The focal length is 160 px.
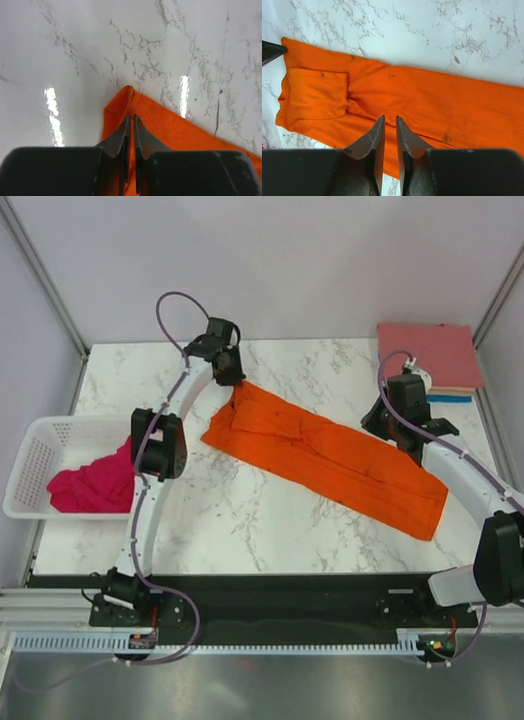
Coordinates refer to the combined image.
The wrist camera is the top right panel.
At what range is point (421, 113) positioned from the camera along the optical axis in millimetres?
272

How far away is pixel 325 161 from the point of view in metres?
0.033

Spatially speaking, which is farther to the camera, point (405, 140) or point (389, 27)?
point (389, 27)

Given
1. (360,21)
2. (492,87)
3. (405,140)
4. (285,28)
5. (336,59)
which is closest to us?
(405,140)

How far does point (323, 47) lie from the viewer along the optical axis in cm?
35.9

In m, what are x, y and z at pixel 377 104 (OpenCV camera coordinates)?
(-0.027, 0.011, 0.302)

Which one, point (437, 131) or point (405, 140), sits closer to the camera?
point (405, 140)

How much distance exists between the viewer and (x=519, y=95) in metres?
0.215

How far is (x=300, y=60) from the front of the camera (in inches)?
14.92

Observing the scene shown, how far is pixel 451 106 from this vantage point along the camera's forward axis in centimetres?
25.2

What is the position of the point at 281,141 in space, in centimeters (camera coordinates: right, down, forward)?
(-31.6, 12.3, 45.2)

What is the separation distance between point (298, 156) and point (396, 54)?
0.891 feet

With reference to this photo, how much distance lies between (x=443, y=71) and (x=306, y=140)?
0.369m

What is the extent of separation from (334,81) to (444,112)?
0.750 feet

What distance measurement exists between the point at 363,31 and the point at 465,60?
19.8 cm

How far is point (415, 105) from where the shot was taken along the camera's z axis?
0.275 meters

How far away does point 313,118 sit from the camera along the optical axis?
14.66 inches
